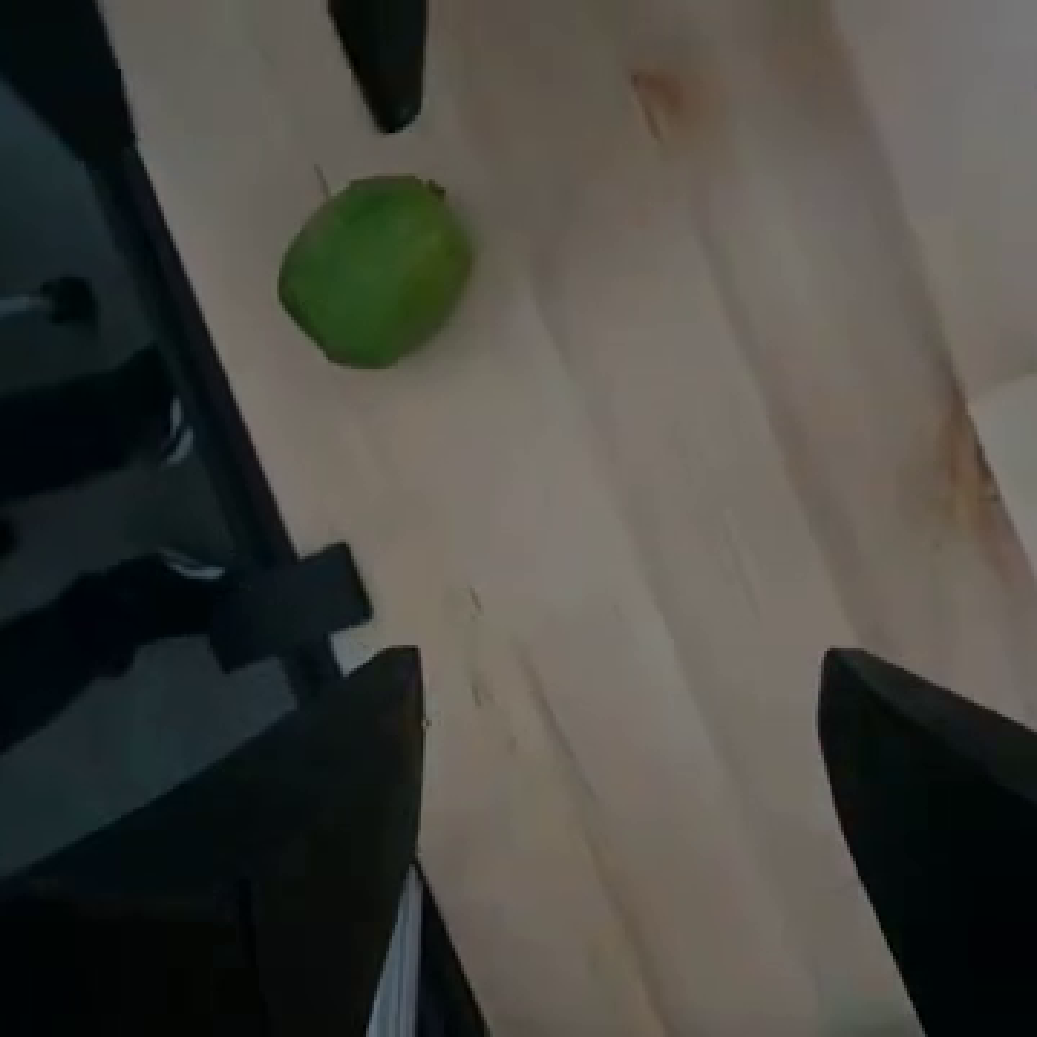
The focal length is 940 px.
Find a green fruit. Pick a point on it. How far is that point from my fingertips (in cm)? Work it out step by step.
Where the fingertips would meet: at (636, 684), depth ≈ 10.9 cm
Green fruit: at (375, 269), depth ≈ 23.5 cm
Ahead = object depth − fingertip depth = 23.5 − 10.9 = 12.6 cm
Right of the fingertips ≈ -5.3 cm
Down from the fingertips ≈ -8.2 cm
Distance = √(ahead² + right² + down²) = √(12.6² + (-5.3)² + (-8.2)²) = 15.9 cm
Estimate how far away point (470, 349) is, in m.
0.266
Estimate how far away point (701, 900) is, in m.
0.266
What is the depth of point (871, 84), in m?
0.225
